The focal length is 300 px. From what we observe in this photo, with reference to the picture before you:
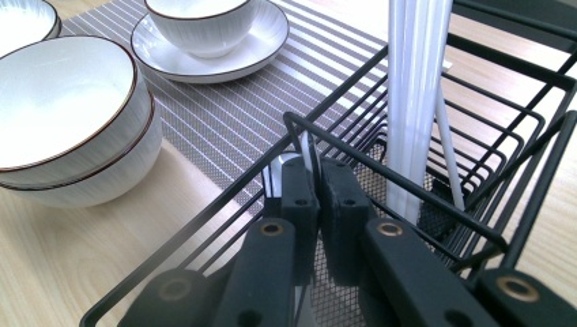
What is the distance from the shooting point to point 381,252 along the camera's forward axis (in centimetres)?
6.3

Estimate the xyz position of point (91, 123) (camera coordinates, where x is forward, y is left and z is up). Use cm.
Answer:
(22.2, 14.8, 3.0)

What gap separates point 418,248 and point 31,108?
27.7 centimetres

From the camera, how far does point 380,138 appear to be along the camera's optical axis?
0.946ft

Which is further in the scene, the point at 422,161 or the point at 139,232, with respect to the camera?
the point at 139,232

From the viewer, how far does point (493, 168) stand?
265mm

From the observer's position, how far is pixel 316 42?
0.380 meters

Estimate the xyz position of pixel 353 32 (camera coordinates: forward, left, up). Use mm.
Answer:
(396, -88, 175)

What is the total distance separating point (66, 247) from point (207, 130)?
0.488 feet

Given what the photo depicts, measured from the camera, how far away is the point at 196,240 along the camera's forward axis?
225 millimetres

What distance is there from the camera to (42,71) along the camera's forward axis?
0.219m

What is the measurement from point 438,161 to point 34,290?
0.333m

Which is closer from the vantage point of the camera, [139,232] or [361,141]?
[139,232]

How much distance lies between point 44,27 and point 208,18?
0.247 meters

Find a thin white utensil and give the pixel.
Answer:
(308, 160)

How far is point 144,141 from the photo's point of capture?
20.6cm

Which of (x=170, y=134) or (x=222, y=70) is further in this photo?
(x=222, y=70)

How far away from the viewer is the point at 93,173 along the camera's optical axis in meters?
0.183
